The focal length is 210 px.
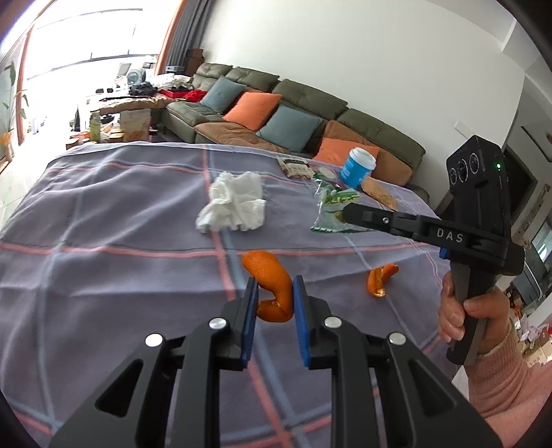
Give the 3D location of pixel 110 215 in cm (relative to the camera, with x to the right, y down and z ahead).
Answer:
(-16.5, -1.3, 16.0)

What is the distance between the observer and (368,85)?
132.1 centimetres

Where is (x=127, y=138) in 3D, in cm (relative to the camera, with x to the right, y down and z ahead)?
(-69.8, -41.8, 73.7)

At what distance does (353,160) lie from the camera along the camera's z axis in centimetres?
38.4

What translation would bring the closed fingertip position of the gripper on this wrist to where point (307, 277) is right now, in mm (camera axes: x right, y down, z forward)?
(28, 13, 69)

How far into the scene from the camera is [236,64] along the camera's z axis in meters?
2.03

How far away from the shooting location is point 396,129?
1329 millimetres

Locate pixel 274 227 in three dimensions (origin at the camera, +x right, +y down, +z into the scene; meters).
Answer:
(-0.004, 0.000, 0.239)

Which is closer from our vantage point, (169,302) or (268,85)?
(169,302)

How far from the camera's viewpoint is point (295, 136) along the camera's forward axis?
1.41m

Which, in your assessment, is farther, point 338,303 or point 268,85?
point 268,85

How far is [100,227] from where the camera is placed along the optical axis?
146 mm

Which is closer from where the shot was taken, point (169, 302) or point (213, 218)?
point (169, 302)

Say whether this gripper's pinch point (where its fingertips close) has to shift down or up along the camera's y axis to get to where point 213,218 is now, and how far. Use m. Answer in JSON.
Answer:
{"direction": "up", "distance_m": 0.044}

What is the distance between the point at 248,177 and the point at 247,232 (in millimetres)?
89

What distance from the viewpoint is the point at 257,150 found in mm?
369

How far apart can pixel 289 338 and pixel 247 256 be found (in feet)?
0.24

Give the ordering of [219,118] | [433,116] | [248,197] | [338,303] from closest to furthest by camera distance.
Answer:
1. [338,303]
2. [248,197]
3. [433,116]
4. [219,118]

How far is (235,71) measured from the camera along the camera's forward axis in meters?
1.83

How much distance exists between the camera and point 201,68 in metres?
2.08

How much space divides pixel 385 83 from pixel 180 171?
1745 millimetres

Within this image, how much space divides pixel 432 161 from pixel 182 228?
1.72 m

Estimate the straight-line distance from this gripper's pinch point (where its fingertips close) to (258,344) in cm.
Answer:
5.1

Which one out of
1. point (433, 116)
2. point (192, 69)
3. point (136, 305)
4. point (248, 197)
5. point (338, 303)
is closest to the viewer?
point (136, 305)

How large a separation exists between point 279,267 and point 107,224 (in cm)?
16.6

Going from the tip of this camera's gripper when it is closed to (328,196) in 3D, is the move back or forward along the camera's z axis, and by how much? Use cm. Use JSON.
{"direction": "forward", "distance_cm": 5.8}

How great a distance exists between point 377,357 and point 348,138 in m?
1.51
